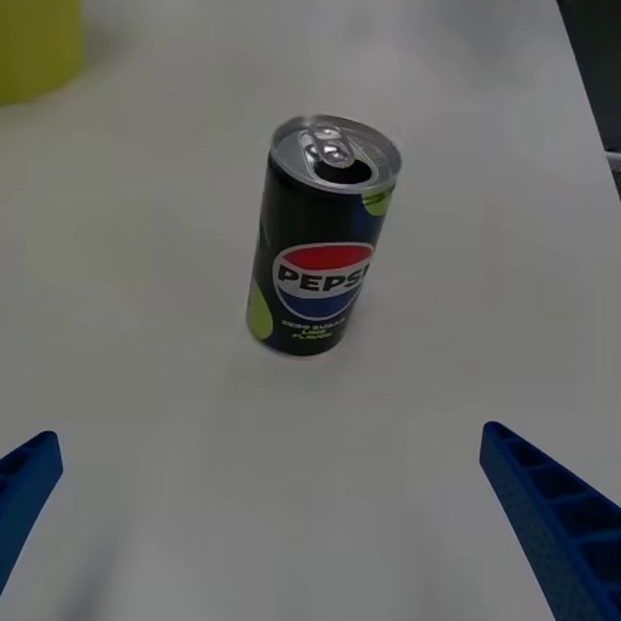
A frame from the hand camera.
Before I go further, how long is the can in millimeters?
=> 113 mm
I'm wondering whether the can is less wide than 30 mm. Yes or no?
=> no
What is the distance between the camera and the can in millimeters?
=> 219 mm
